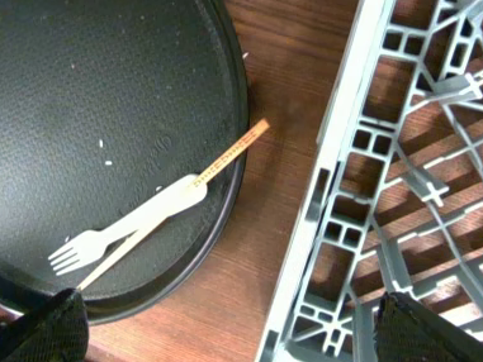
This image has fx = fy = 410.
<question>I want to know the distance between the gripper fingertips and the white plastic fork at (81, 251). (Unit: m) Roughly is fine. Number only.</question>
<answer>0.31</answer>
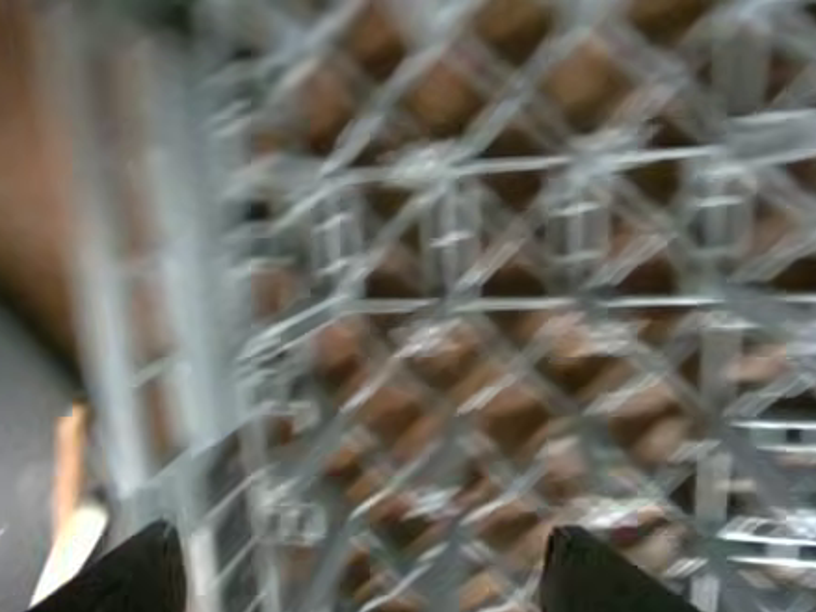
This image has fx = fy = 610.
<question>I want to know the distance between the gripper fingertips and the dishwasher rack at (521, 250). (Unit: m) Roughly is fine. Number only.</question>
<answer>0.18</answer>
